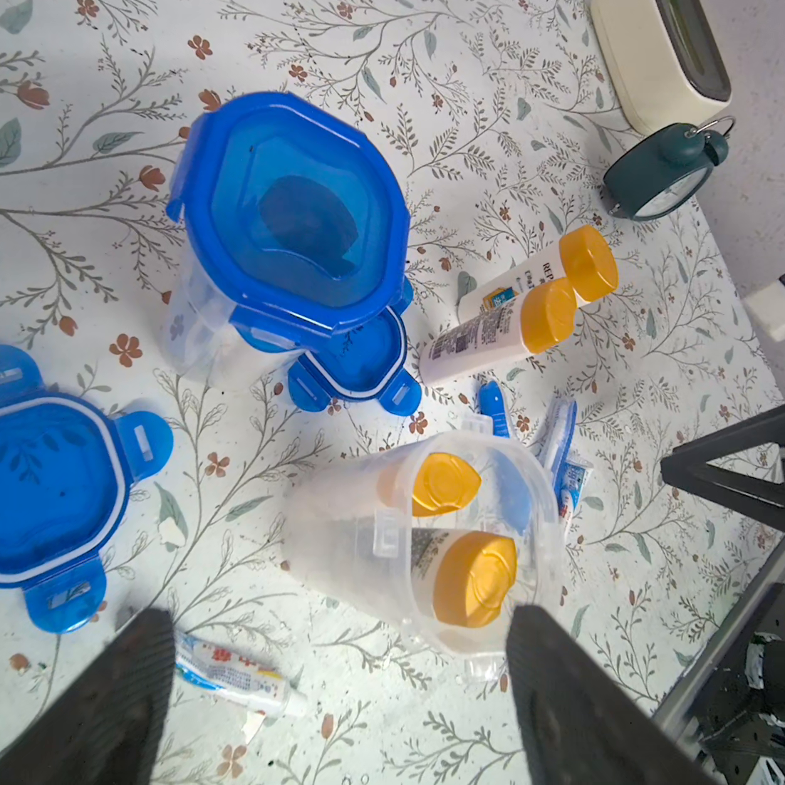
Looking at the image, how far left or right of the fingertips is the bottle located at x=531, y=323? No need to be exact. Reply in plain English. The lateral move that lines the hand up with the bottle located at x=531, y=323 is 10cm to the right.
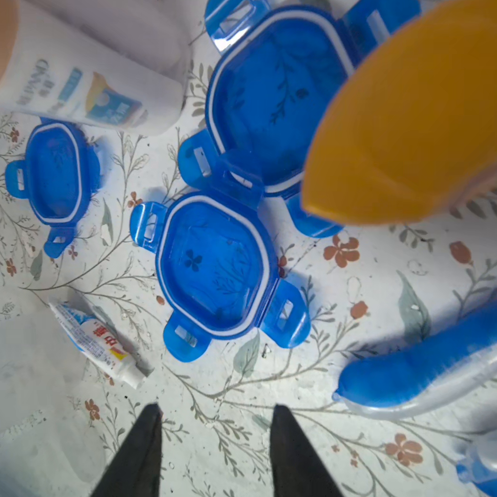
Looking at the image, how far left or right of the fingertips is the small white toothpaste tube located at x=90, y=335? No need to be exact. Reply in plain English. The lateral move that lines the hand up with the small white toothpaste tube located at x=90, y=335 is 10cm to the left.
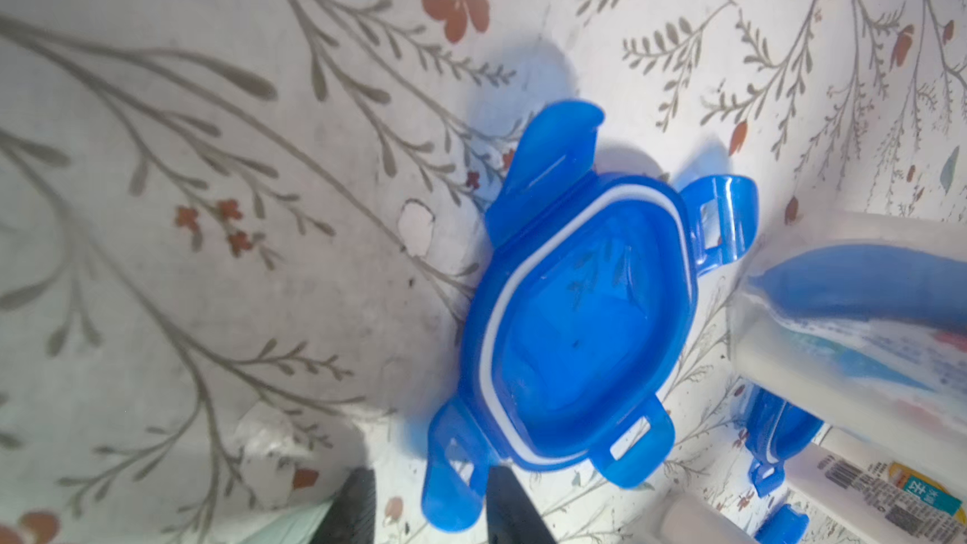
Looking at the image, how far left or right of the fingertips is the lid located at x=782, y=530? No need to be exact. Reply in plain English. The lateral move that lines the hand up with the lid located at x=782, y=530 is 23cm to the right.
